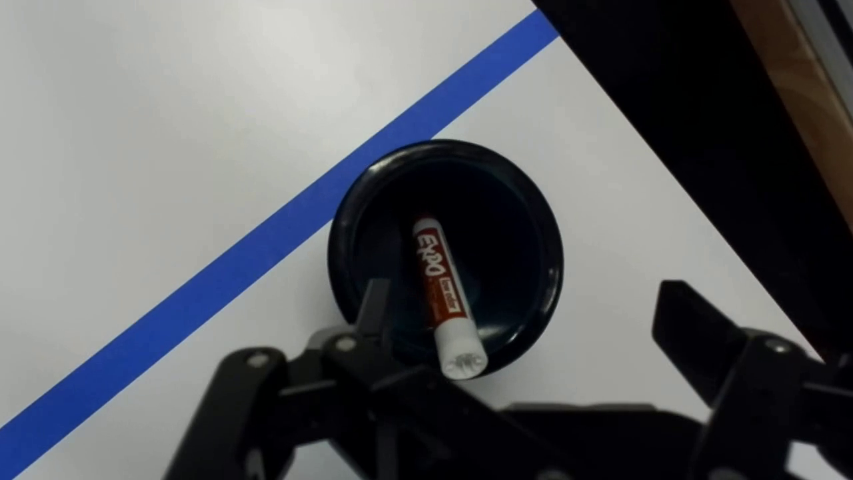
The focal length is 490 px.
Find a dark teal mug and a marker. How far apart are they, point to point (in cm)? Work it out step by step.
Dark teal mug: pixel (552, 266), depth ≈ 21.7 cm
Marker: pixel (445, 293), depth ≈ 21.5 cm
Difference in the image plane ≈ 4.9 cm
Depth difference = 21.7 − 21.5 = 0.2 cm
Straight-line distance = √(difference in the image plane² + depth difference²) = √(4.9² + 0.2²) = 4.9 cm
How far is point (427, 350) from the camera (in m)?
0.21
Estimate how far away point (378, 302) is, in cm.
13.8
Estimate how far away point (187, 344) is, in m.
0.27
